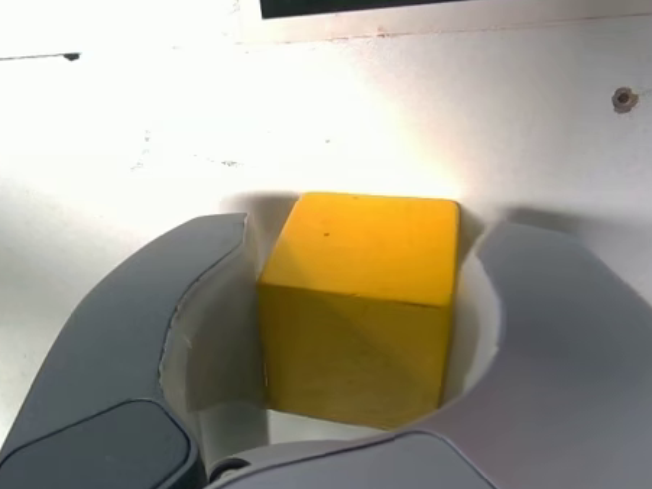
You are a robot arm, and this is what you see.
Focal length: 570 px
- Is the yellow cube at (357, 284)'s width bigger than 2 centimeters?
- Yes.
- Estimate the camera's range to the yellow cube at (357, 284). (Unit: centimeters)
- 11 centimeters.
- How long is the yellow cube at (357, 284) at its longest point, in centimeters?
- 5 centimeters.
